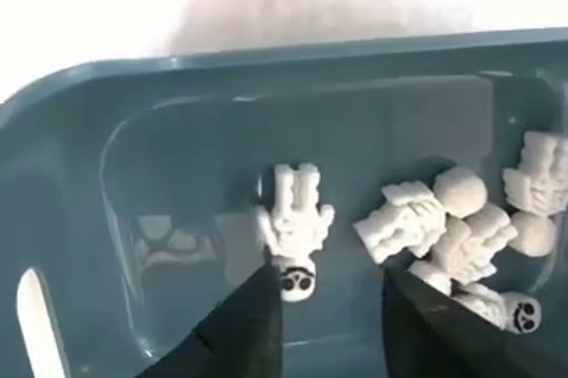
### If only the left half of the picture were blacked out, would the white skeletons located at column 464, row 235 be mostly blacked out too?
No.

### Would the left arm have the shorter reach to the white skeletons located at column 464, row 235, if arms stood at the photo's left and right edges?
No.

